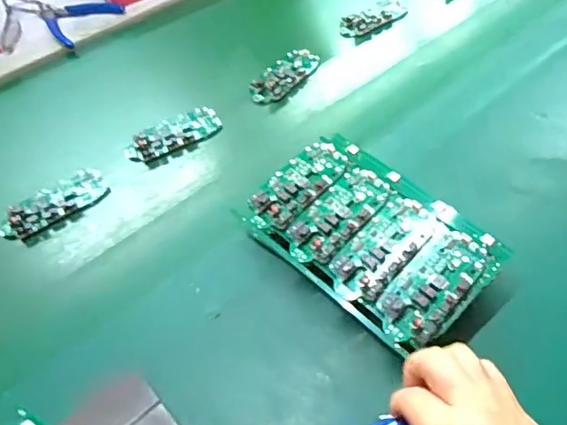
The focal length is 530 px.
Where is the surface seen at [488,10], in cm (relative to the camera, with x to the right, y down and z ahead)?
(27.6, -27.1, 67.0)

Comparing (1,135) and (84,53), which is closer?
(1,135)

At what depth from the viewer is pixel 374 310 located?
37.0 cm

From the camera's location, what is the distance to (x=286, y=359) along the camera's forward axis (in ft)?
1.288

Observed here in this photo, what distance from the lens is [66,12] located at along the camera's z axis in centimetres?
72.5

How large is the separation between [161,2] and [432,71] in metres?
0.388

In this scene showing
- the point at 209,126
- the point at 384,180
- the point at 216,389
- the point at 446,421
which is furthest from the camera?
the point at 209,126

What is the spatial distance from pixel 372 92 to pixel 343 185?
182 mm

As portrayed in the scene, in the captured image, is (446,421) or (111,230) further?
(111,230)

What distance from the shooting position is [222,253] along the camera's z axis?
0.462 meters

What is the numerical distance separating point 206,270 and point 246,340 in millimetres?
77

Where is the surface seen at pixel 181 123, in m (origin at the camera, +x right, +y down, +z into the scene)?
(-0.104, -0.094, 0.579)

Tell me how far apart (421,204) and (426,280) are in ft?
0.222

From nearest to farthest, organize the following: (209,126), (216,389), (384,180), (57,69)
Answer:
(216,389) → (384,180) → (209,126) → (57,69)

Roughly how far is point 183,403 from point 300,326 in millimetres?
97

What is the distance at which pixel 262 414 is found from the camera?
369 millimetres

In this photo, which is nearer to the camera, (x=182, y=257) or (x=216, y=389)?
(x=216, y=389)

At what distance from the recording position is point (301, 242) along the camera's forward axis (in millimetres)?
412

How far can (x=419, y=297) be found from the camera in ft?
1.209

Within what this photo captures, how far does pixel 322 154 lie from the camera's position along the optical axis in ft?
1.507

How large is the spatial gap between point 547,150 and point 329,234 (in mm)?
242

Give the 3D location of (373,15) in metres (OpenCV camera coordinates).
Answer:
(0.117, -0.252, 0.659)

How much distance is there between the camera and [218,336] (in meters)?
0.408
